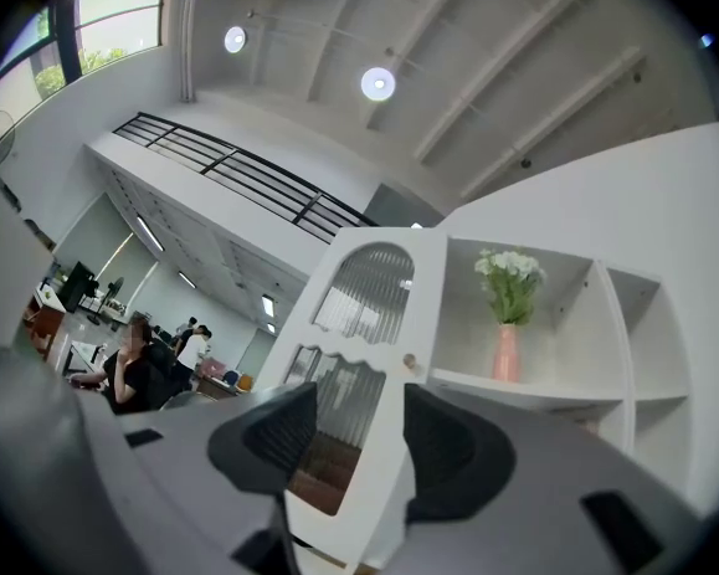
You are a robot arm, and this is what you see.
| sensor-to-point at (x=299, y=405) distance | 7.5 cm |
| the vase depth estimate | 30.2 cm |
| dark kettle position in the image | no dark kettle in this image |
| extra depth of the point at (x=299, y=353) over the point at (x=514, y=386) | 12.0 cm |
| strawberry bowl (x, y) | no strawberry bowl in this image |
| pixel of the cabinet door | (x=363, y=306) |
